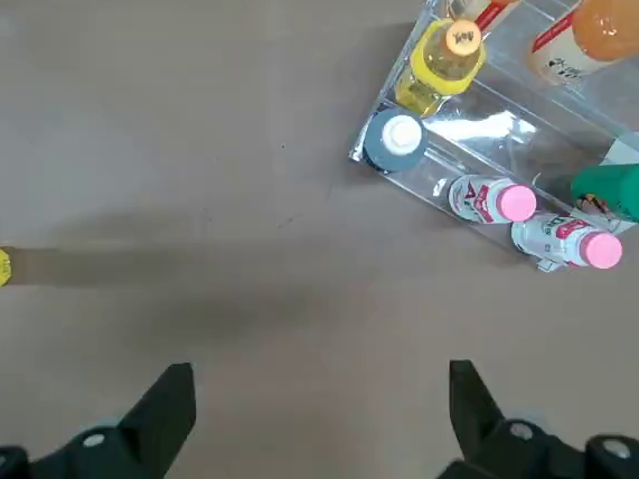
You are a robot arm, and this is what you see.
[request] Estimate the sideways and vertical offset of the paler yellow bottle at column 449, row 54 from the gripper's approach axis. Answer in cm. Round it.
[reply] 9cm right and 16cm up
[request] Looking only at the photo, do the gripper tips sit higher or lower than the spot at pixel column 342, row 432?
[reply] higher
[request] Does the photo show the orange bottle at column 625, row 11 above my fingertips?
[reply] yes
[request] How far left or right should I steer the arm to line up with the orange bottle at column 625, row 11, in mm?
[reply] 205mm right
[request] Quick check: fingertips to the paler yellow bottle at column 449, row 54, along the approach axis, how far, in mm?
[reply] 215mm
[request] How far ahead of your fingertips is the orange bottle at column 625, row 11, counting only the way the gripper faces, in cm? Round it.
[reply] 17cm
